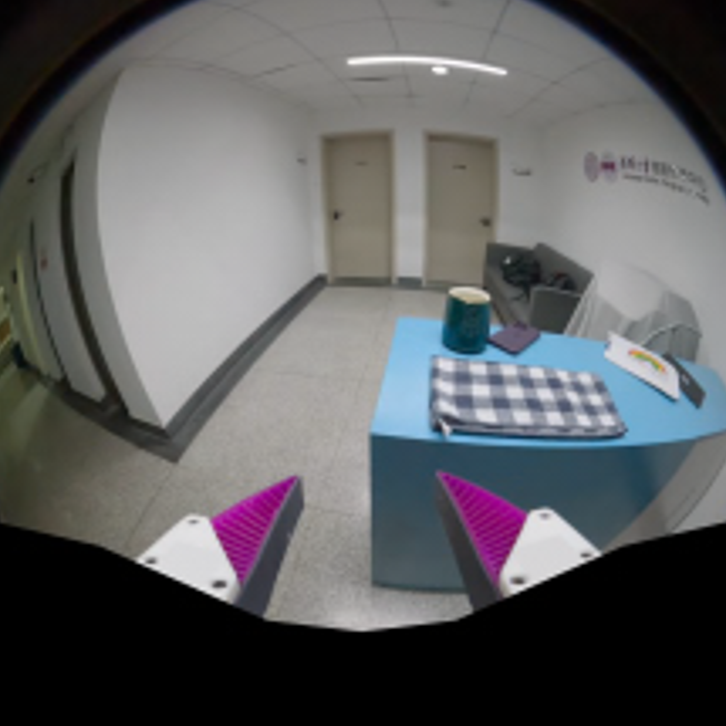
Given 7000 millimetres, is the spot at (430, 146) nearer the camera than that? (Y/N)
Y

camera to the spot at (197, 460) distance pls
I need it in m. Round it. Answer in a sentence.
The z-distance from the camera to the spot at (197, 460) is 1.43 metres.

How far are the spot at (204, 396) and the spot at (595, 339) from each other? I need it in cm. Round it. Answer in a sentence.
The segment joining the spot at (204, 396) and the spot at (595, 339) has a length of 238 centimetres.

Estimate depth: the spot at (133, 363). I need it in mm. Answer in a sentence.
The camera is separated from the spot at (133, 363) by 1250 millimetres.

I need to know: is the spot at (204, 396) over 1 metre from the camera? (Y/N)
Y

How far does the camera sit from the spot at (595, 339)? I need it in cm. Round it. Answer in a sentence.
The estimated depth of the spot at (595, 339) from the camera is 108 centimetres.

